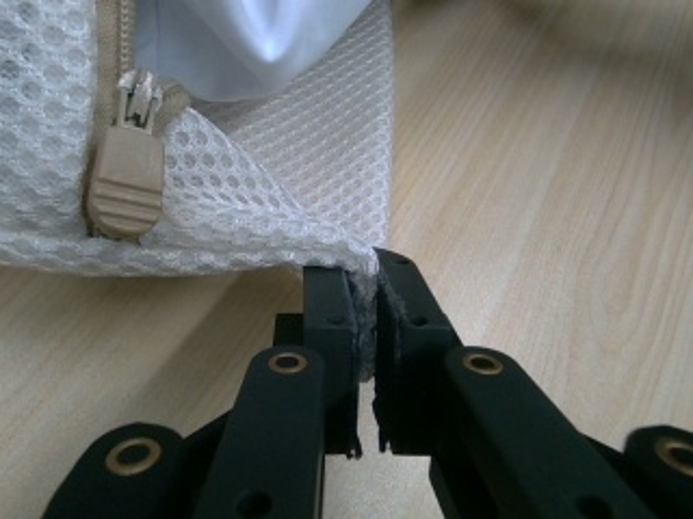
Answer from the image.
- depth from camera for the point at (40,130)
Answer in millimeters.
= 84
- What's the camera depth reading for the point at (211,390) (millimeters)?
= 108
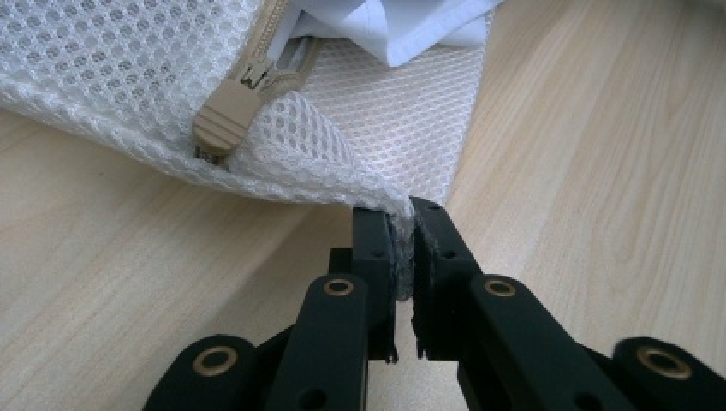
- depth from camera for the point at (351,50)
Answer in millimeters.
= 151
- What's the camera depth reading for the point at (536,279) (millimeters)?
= 138
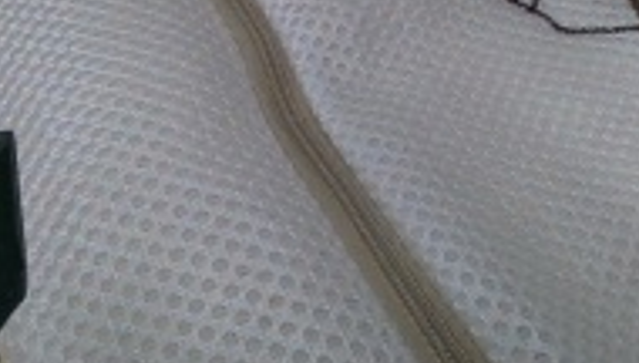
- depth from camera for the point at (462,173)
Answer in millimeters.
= 158
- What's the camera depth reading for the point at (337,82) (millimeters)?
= 171
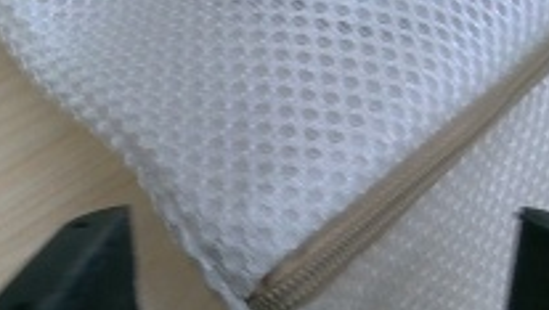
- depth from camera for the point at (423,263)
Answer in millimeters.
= 123
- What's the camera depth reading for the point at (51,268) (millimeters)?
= 72
